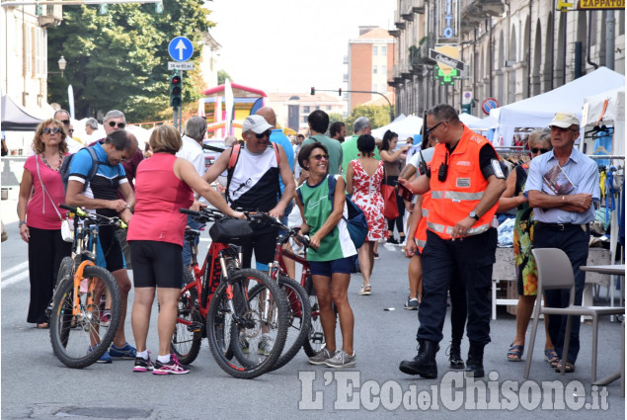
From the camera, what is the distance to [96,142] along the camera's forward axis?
14499 mm

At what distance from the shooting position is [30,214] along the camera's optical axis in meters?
15.8

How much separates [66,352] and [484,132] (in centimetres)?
3053

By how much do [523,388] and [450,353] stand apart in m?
1.47

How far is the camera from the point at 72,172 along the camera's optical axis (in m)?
13.8

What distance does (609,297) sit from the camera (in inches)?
790

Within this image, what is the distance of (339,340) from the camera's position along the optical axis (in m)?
15.1

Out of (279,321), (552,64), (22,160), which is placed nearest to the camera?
(279,321)

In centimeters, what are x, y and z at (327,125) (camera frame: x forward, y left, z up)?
(1849, -14, 87)

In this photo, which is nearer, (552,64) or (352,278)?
(352,278)

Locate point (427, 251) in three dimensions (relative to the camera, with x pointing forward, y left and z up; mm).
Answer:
(12780, -805, -294)

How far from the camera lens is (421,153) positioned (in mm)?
14032

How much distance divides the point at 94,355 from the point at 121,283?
1.42 meters

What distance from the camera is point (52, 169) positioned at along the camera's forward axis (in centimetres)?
1579

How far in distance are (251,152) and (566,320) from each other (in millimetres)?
2846

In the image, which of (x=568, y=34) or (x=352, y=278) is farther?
(x=568, y=34)

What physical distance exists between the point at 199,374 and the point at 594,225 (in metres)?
7.73

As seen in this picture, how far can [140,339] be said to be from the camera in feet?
40.9

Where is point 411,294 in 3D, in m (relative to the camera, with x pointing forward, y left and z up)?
(18.81, -1.02, -0.88)

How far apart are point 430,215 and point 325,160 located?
3.12 feet

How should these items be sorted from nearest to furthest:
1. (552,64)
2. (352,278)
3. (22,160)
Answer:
1. (352,278)
2. (22,160)
3. (552,64)

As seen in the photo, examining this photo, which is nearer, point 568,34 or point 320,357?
point 320,357

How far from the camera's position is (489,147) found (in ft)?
41.1
